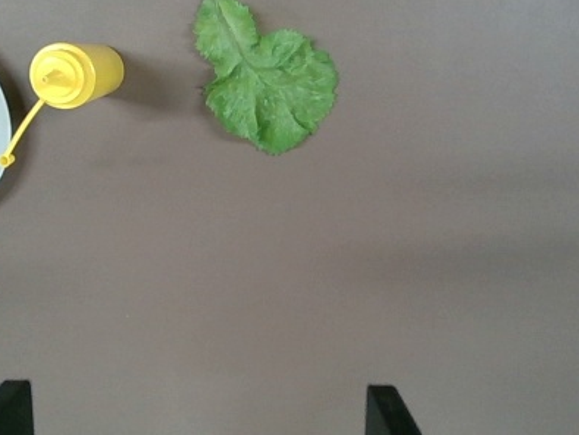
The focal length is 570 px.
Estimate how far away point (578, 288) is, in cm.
59.7
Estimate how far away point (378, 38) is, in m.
0.540
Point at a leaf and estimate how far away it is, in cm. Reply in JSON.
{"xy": [272, 91], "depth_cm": 54.1}
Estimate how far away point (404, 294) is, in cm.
60.1
